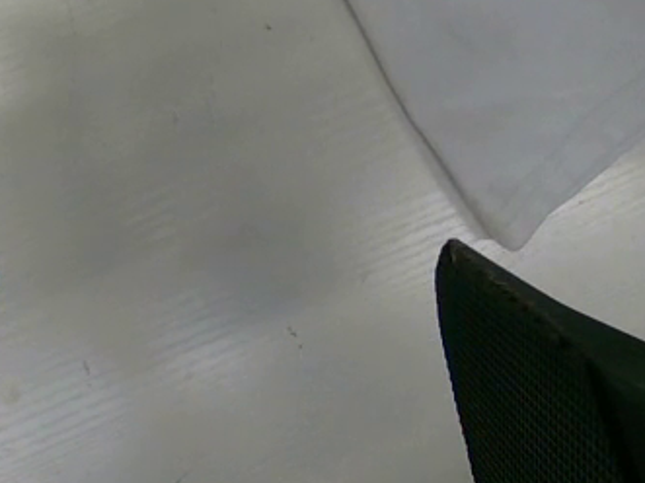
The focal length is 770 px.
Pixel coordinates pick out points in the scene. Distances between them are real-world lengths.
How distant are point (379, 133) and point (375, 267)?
0.057 meters

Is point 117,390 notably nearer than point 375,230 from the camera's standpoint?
Yes

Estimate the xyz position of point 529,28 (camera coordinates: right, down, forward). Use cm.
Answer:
(8.8, -9.2, 33.2)

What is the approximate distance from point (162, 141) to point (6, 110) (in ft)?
0.193

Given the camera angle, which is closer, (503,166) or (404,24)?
(404,24)

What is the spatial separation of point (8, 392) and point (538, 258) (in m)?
0.233

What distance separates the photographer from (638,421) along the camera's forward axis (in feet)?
0.255

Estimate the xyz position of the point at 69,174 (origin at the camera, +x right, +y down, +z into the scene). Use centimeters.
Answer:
(-9.5, -2.5, 27.8)

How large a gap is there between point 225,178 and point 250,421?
0.339 feet

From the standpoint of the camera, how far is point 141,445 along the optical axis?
0.311 m

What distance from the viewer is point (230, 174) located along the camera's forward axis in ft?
0.985

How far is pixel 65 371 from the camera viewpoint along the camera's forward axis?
0.294 metres

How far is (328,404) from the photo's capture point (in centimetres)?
33.7

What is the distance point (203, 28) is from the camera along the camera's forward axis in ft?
0.932

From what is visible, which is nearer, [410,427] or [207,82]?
[207,82]

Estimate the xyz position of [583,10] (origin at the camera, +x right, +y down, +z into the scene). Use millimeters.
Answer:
(114, -102, 340)

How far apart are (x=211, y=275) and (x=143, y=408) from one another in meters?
0.060

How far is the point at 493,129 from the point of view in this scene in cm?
33.7

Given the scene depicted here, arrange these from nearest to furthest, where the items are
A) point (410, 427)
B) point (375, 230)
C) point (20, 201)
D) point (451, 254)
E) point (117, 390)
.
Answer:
point (451, 254), point (20, 201), point (117, 390), point (375, 230), point (410, 427)

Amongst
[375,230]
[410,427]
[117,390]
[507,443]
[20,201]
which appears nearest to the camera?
[507,443]

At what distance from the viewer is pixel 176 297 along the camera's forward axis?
0.303 metres

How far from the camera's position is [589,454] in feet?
0.291

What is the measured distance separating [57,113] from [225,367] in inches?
4.80
